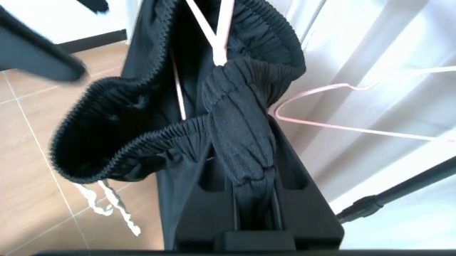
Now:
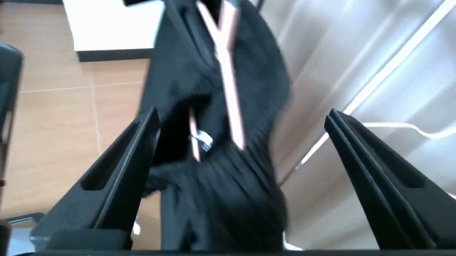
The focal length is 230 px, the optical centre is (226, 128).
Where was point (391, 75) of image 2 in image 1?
[323, 26]
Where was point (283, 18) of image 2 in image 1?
out of view
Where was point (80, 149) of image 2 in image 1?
[26, 172]
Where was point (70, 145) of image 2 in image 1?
[11, 171]
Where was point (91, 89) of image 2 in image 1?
[16, 102]
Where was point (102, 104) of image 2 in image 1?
[36, 116]
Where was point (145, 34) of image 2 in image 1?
[64, 25]
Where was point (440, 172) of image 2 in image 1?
[378, 109]
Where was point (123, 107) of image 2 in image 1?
[62, 113]
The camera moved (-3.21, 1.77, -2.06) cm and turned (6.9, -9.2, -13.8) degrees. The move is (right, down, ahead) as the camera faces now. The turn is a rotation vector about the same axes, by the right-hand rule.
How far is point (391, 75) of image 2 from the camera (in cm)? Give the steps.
In image 1: (323, 26)
Lens distortion: small
With the camera's turn undone = (323, 26) rotated by (-6.9, 9.2, 13.8) degrees = (385, 81)
Parallax in x = 385 − 391 = -6 px, too small to triangulate
Estimated depth ≈ 57.3 cm
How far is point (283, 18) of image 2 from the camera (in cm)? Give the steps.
In image 1: out of view, so can't triangulate
Estimated depth ≈ 81.2 cm
